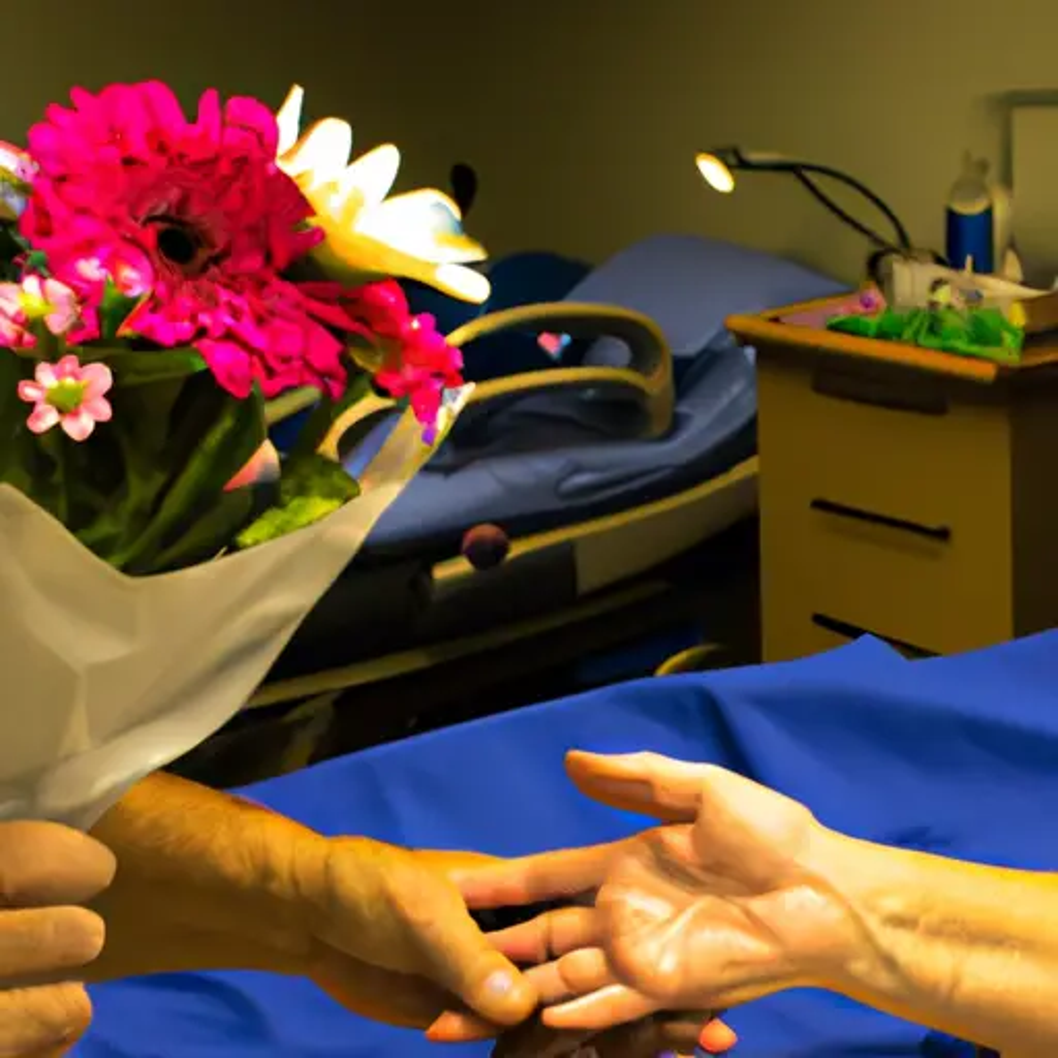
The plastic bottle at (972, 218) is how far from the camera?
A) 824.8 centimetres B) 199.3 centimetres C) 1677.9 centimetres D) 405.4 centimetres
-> D
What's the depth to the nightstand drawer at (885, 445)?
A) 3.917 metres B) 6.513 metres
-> A
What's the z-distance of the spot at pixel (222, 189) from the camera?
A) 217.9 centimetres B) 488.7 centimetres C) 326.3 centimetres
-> A
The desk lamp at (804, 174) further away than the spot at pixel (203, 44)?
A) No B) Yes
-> A
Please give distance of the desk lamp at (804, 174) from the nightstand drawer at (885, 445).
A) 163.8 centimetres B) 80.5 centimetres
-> B
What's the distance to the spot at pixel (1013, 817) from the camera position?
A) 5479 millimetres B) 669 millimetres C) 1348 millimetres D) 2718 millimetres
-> D
